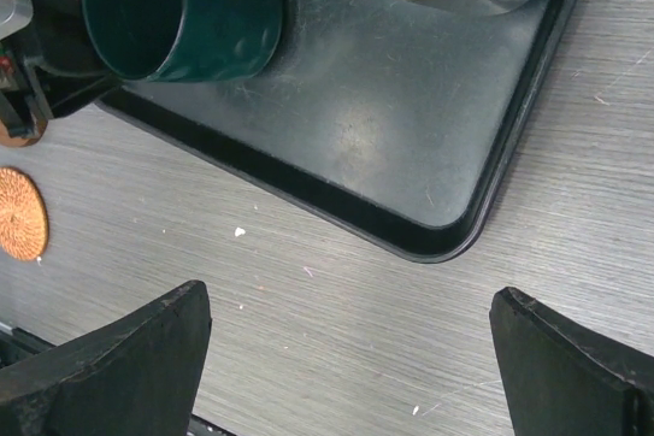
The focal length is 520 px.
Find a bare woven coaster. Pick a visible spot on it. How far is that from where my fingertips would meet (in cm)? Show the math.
Where the fingertips would meet: at (349, 294), depth: about 14.9 cm
Bare woven coaster: at (13, 201), depth: about 52.6 cm
Ahead = object depth - fingertip depth = 52.6 - 14.9 = 37.7 cm
Right of the fingertips: about -34.9 cm
Down from the fingertips: about -4.8 cm
Straight-line distance = sqrt(ahead^2 + right^2 + down^2) = sqrt(37.7^2 + (-34.9)^2 + (-4.8)^2) = 51.6 cm
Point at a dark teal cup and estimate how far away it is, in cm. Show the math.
Pixel: (141, 3)
Edge pixels: (82, 9), (282, 9)
Size in the image = 282 - 82 = 200 px
Physical size: about 11.3 cm
Depth = focal length * physical size / size in the image = 520 * 11.3 / 200 = 29.4 cm
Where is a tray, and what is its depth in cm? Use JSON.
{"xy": [371, 129], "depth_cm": 33.0}
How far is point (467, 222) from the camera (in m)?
0.304
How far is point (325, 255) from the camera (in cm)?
37.1
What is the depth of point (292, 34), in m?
0.339
